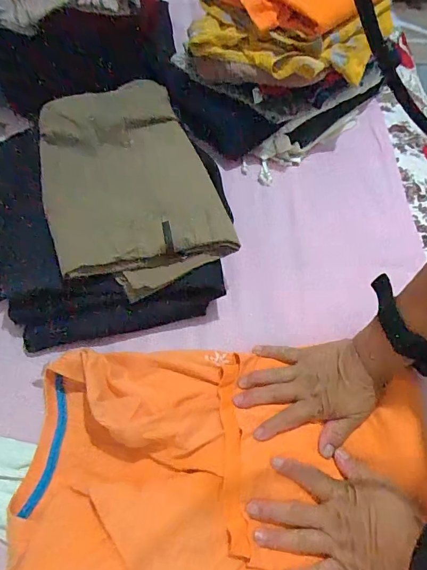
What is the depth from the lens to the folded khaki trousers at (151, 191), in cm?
49.9
